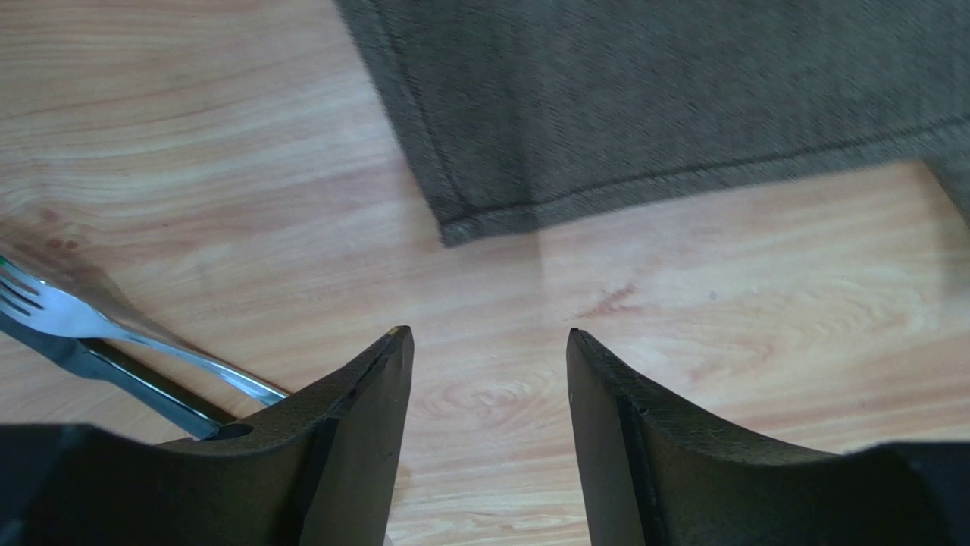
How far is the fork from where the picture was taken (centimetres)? 16.7 cm, roughly.
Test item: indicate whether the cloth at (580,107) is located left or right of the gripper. Right, no doubt.
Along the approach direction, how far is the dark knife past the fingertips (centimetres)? Approx. 1.4 cm.
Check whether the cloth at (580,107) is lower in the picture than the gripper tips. No.
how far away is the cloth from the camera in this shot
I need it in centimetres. Roughly 14.6 cm from the viewpoint.
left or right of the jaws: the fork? Left!
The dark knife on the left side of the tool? Yes
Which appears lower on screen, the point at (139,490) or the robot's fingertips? In the photo, the point at (139,490) appears lower than the robot's fingertips.
